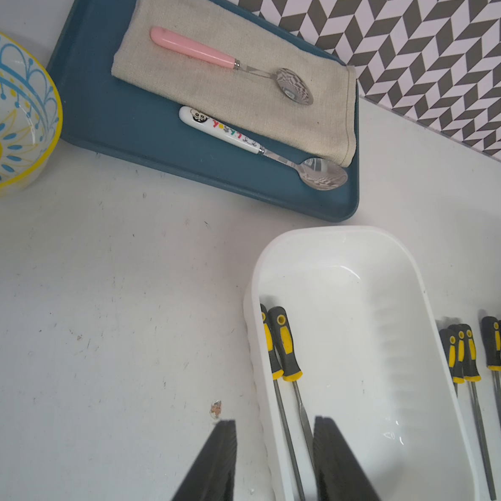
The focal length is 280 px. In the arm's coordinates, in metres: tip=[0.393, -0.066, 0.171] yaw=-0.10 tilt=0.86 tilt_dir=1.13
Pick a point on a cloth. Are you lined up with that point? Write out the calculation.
Cloth: at (241, 98)
Spot straight below the gripper: (184, 387)
Offset right in the image ≈ 0.039 m
Offset up in the image ≈ 0.282 m
Image right, in the arm's axes = (cos(yaw), sin(yaw)) = (cos(-0.10), sin(-0.10)) = (0.995, -0.100)
Image up, in the arm's axes = (-sin(yaw), cos(yaw)) = (0.100, 0.995)
Move = offset right · image right + offset up · image up = 0.039 · (0.995, -0.100) + 0.282 · (0.100, 0.995) = (0.067, 0.277) m
New position = tip + move = (0.393, -0.066) + (0.067, 0.277) = (0.460, 0.211) m
Length of the move = √(0.067² + 0.277²) = 0.285 m
Lined up (within 0.02 m)? 0.285 ≥ 0.02, so no
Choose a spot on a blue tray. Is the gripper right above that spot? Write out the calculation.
Blue tray: at (125, 123)
Spot straight below the gripper: (184, 387)
Offset right in the image ≈ -0.075 m
Offset up in the image ≈ 0.226 m
Image right, in the arm's axes = (cos(yaw), sin(yaw)) = (cos(-0.10), sin(-0.10)) = (0.995, -0.100)
Image up, in the arm's axes = (-sin(yaw), cos(yaw)) = (0.100, 0.995)
Move = offset right · image right + offset up · image up = -0.075 · (0.995, -0.100) + 0.226 · (0.100, 0.995) = (-0.052, 0.232) m
New position = tip + move = (0.393, -0.066) + (-0.052, 0.232) = (0.341, 0.166) m
Length of the move = √((-0.052)² + 0.232²) = 0.238 m
Lined up (within 0.02 m)? 0.238 ≥ 0.02, so no
